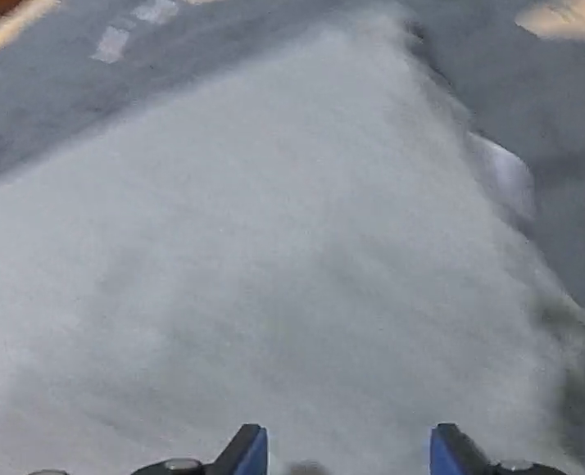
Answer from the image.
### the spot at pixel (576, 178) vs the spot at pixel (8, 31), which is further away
the spot at pixel (8, 31)

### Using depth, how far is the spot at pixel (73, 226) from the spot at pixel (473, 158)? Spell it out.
eighteen centimetres

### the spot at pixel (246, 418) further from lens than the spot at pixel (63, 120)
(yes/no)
no

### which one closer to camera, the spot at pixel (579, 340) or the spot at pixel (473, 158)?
the spot at pixel (579, 340)

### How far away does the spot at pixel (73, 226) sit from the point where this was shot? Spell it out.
twenty-eight centimetres

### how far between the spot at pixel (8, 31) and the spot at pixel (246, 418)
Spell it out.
ninety-three centimetres

